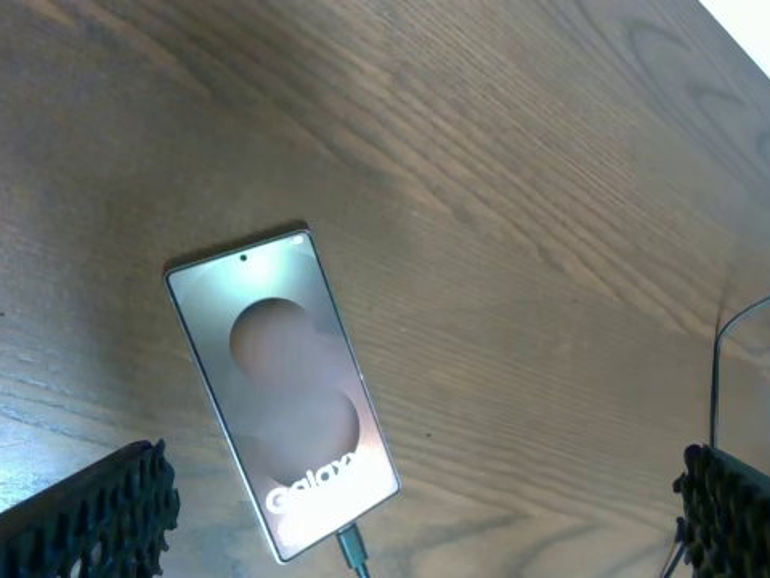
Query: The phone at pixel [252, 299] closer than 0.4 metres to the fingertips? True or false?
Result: true
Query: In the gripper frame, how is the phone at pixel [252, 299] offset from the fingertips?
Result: 0.095 metres to the left; 0.051 metres down; 0.169 metres forward
